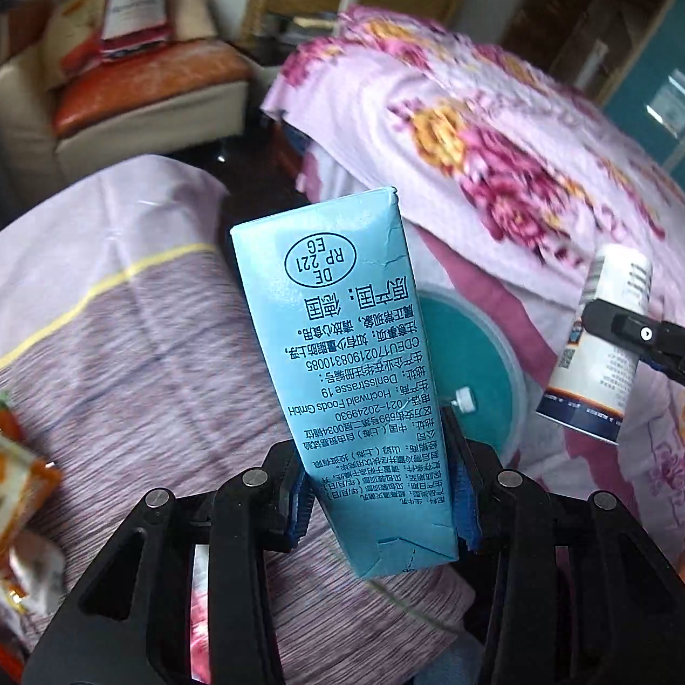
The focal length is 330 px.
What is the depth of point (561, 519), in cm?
6.6
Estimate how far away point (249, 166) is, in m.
1.073
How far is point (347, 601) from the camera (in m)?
0.163
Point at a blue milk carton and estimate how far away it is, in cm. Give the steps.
Position in the image: (356, 372)
Edges: (280, 405), (431, 372)
Apparent size = √((431 − 280)² + (405 − 372)²) = 155 px
Actual size ≈ 4.0 cm
Distance = focal length × actual size ÷ apparent size = 330 × 4.0 ÷ 155 = 8.5 cm
